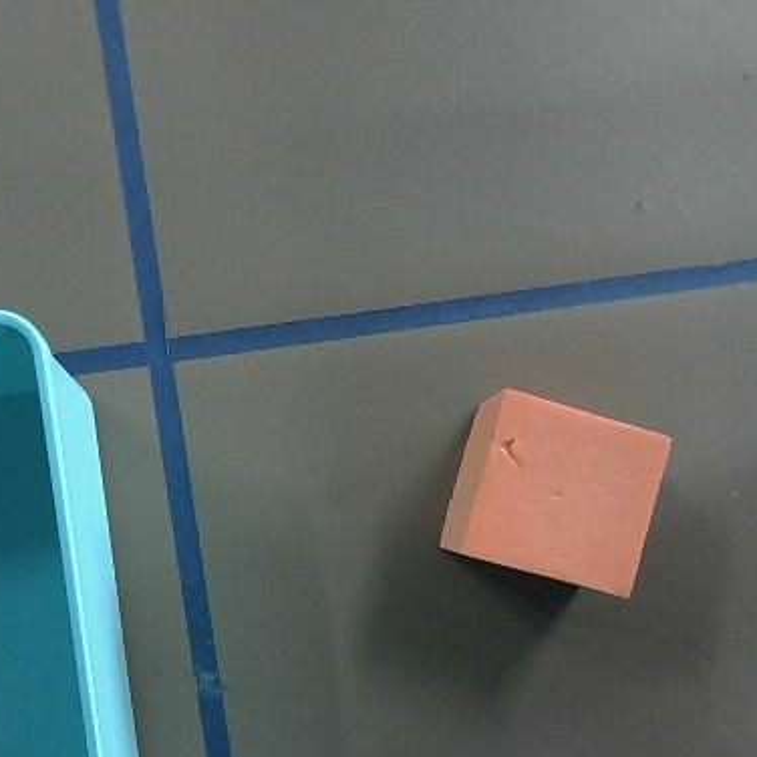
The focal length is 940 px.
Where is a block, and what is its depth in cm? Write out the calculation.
Pixel: (560, 482)
Edge pixels: (533, 573), (577, 412)
Apparent span = √((577 - 533)² + (573 - 412)²) = 167 px
Real span ≈ 5.9 cm
Distance from the camera = focal length · real span / apparent span = 940 · 5.9 / 167 = 33.2 cm
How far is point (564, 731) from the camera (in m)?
0.389
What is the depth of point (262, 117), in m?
0.383
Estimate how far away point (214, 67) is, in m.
0.382
